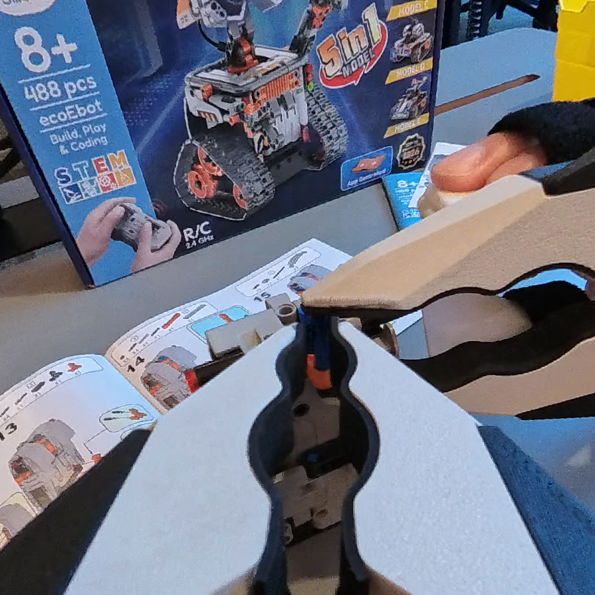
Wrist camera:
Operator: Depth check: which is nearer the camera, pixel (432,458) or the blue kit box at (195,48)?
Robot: The nearer one is pixel (432,458).
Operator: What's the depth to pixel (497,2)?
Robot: Looks like 3343 millimetres.
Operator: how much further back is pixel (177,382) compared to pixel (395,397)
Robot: By about 209 millimetres.
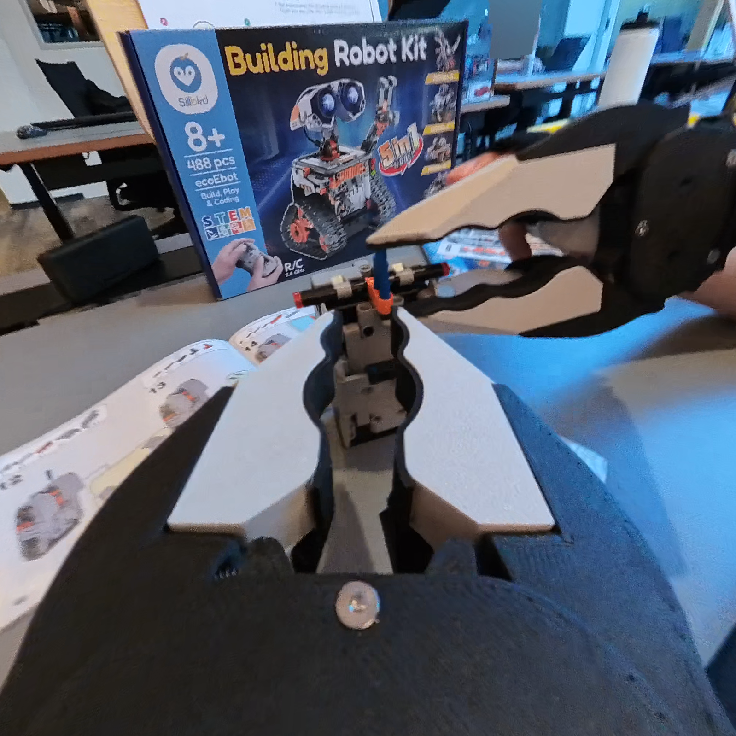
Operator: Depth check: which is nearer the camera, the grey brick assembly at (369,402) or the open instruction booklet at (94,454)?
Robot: The nearer one is the grey brick assembly.
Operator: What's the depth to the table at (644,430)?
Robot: Looks like 236 millimetres.
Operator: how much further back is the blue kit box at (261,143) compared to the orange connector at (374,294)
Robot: By about 160 millimetres.
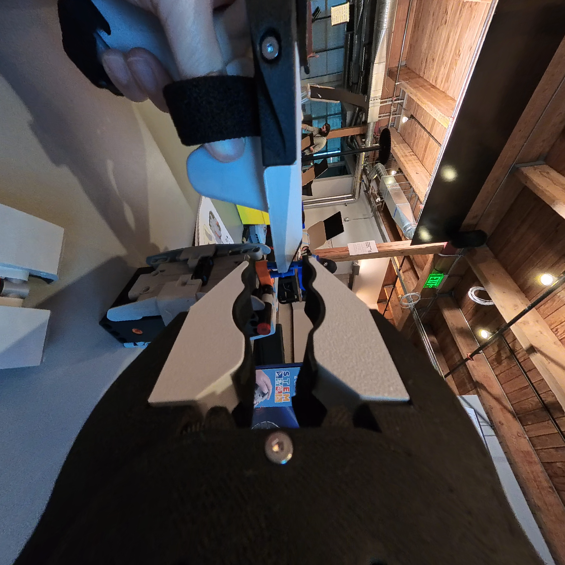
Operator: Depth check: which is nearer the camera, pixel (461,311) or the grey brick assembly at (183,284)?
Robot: The nearer one is the grey brick assembly at (183,284).
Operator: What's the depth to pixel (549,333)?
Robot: Looks like 2635 millimetres.
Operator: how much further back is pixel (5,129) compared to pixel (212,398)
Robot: By about 48 millimetres.
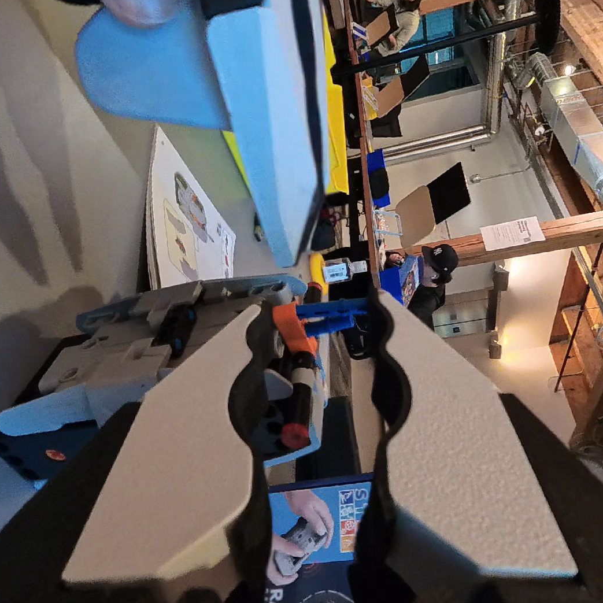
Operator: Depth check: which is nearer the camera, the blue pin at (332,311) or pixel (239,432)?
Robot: The nearer one is pixel (239,432).
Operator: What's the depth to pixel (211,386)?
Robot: Looks like 97 millimetres.
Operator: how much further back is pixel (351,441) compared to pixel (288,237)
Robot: By about 392 millimetres.
